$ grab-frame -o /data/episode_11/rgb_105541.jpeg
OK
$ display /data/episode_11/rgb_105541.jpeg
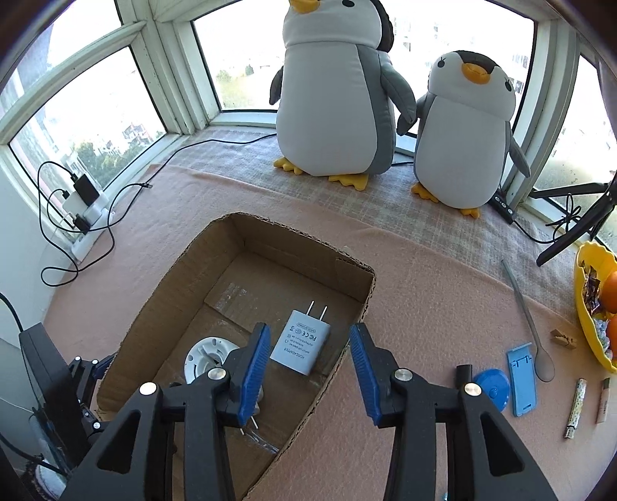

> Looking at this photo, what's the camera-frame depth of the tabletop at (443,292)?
~22.4 centimetres.
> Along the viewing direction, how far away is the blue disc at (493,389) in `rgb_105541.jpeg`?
~15.2 centimetres.
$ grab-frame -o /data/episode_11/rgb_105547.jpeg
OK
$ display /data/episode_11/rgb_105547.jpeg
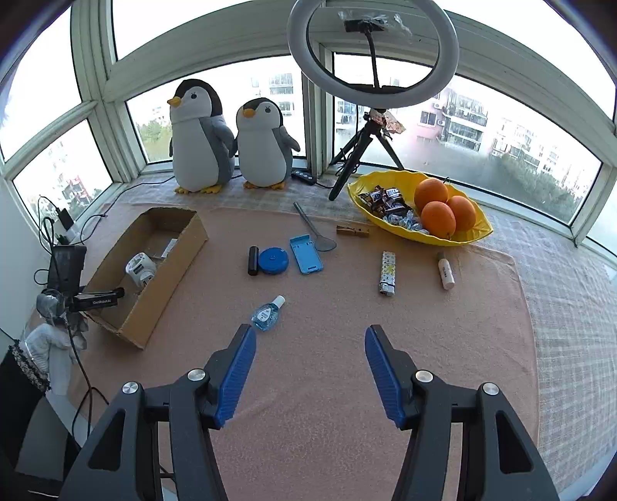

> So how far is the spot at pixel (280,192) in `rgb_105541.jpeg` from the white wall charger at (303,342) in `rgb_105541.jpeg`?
~22.3 centimetres.
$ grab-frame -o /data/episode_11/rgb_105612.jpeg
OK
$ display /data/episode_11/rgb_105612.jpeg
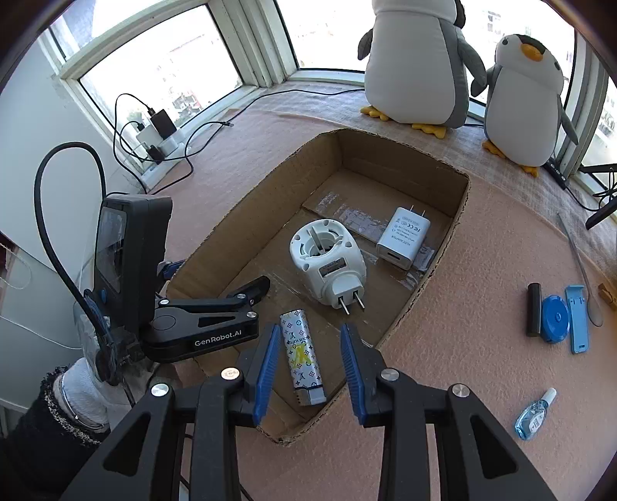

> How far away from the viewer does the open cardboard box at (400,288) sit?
~20.4 centimetres.
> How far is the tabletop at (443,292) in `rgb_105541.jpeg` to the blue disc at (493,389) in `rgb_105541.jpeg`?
~11.9 centimetres.
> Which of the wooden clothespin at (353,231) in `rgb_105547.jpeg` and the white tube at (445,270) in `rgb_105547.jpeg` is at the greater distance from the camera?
The wooden clothespin.
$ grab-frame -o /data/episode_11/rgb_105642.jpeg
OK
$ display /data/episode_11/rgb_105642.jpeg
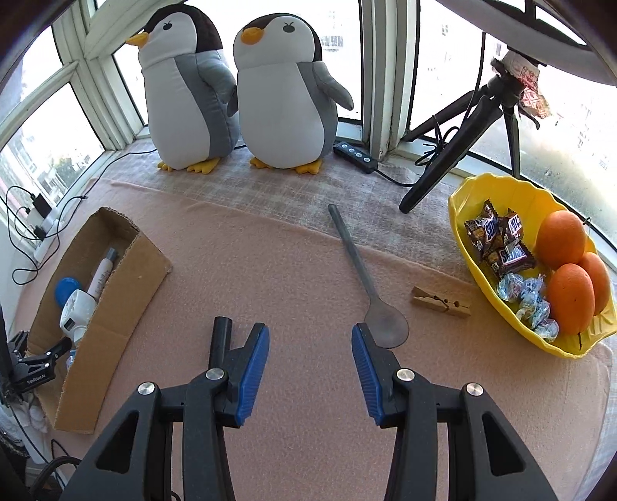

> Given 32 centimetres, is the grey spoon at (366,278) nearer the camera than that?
Yes.
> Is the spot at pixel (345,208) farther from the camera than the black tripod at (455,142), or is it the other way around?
The spot at pixel (345,208).
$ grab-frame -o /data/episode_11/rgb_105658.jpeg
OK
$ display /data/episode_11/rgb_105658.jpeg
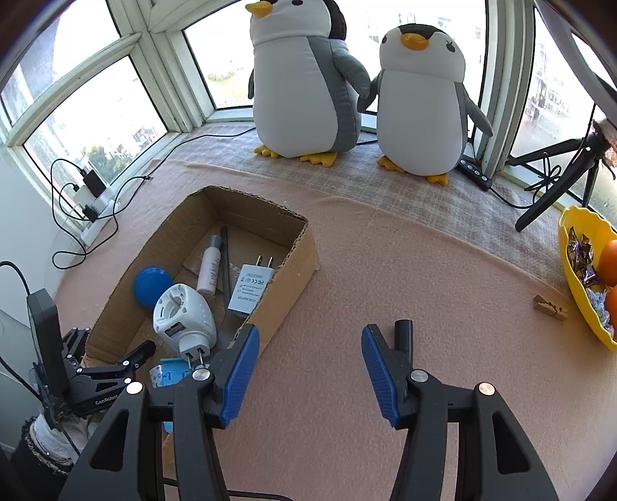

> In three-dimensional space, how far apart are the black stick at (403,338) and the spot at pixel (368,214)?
~15.0 centimetres.
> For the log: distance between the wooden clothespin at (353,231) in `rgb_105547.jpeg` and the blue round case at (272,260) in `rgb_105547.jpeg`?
~15.4 centimetres.
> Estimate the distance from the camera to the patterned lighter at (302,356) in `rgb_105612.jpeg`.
~18.5 centimetres.
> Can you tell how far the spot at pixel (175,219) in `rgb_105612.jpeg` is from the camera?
~33.6 centimetres.
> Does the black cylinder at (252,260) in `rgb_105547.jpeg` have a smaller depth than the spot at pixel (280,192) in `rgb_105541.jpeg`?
No.
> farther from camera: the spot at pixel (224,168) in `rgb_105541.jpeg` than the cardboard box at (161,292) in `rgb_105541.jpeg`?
Yes.
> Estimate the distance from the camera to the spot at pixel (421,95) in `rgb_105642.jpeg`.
~23.3 centimetres.
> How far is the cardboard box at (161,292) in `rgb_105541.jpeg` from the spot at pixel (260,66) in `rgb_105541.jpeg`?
~47.1 centimetres.
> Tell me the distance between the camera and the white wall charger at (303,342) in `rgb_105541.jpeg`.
~18.7 centimetres.
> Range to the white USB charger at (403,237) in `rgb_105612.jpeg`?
~19.5 centimetres.
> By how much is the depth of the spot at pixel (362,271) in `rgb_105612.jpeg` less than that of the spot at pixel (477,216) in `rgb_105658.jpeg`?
5.7 centimetres.
